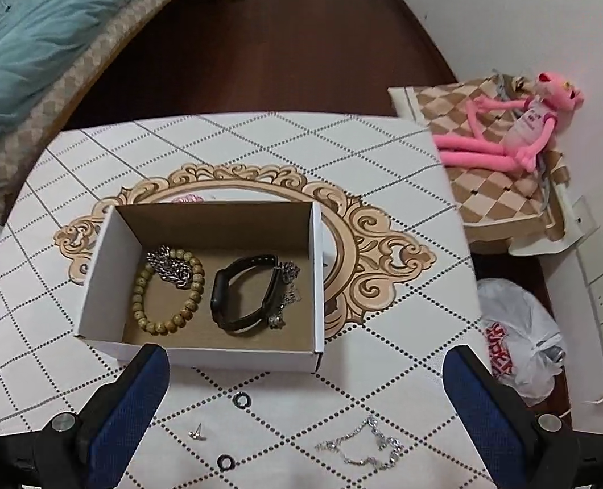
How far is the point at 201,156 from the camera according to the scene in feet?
1.298

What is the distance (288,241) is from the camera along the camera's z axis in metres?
0.314

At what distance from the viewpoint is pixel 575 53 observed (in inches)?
19.58

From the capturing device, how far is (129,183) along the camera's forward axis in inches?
14.79

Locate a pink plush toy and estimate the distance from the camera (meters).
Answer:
[507, 132], 0.681 meters

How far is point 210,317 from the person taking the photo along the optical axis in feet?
0.957

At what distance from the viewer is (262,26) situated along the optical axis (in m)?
1.531

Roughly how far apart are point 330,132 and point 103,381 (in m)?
0.370

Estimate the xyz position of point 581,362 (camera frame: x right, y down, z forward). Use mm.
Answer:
(588, 245, 531)

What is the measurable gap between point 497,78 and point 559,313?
0.625 metres

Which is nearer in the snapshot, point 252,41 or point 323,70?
point 323,70

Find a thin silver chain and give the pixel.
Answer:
(365,444)

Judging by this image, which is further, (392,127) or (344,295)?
(392,127)

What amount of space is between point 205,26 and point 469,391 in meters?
1.988

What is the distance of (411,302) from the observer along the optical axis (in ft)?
0.988

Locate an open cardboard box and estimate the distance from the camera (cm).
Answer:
(314, 262), 24.2 cm

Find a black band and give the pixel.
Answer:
(246, 296)

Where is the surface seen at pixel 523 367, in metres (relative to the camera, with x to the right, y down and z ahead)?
(0.396, 0.218, 0.509)

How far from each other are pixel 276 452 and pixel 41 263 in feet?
1.049

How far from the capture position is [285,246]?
1.047 ft

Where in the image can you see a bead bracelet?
[163,319]

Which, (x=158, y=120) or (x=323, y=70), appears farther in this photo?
(x=323, y=70)

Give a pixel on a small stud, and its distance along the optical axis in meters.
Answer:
(195, 433), 0.241 meters
